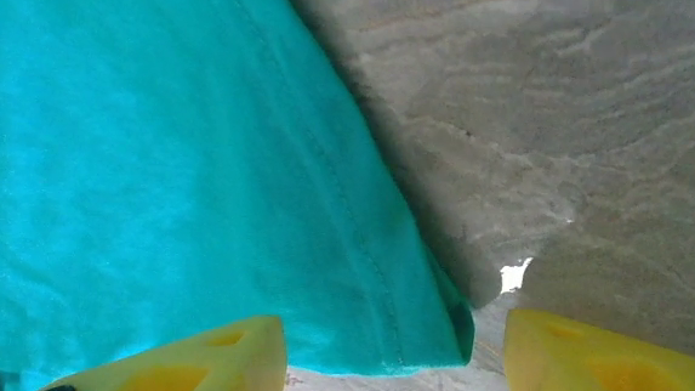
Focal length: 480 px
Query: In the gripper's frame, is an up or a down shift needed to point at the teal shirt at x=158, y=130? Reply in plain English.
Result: In the end effector's frame, the vertical direction toward the teal shirt at x=158, y=130 is up.
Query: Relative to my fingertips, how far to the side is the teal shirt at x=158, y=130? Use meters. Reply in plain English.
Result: In the left-right direction, the teal shirt at x=158, y=130 is displaced from the claw by 0.061 m to the left.
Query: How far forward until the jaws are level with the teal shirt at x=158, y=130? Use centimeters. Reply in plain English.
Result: The gripper's remaining advance to be level with the teal shirt at x=158, y=130 is 4.4 cm.
